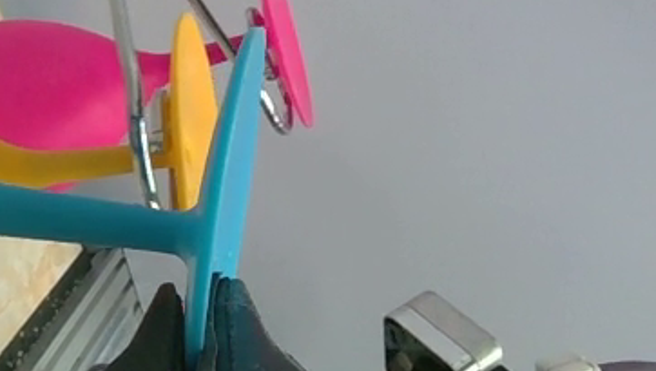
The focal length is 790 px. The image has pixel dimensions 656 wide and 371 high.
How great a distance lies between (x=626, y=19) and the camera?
68.2cm

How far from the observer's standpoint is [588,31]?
691 millimetres

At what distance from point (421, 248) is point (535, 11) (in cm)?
25.1

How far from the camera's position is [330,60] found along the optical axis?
73.3 centimetres

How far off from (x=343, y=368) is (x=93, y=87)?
64.3 cm

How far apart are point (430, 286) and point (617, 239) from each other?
0.176 meters

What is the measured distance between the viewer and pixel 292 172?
2.582 feet

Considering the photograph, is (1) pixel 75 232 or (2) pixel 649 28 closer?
(1) pixel 75 232

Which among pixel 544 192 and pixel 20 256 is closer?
pixel 20 256

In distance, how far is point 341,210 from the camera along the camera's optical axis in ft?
2.613

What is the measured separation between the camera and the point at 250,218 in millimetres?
816

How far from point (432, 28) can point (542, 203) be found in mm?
196

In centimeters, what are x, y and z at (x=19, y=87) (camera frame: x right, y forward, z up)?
(-11.7, 28.4, 3.7)

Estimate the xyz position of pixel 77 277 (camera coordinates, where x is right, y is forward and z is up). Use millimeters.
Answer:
(-265, 797, -98)

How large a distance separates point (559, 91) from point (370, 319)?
11.92 inches

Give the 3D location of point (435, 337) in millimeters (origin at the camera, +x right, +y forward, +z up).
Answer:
(40, 306, -58)

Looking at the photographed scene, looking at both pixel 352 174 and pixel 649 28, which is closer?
pixel 649 28

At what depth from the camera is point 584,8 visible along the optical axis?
68.2 cm

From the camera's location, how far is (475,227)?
783mm

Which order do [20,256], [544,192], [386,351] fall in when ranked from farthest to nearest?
[544,192] > [20,256] > [386,351]

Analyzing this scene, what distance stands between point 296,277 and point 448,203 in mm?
180

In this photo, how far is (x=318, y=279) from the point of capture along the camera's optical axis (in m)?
0.837

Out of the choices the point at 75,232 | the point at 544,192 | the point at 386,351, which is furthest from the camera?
the point at 544,192
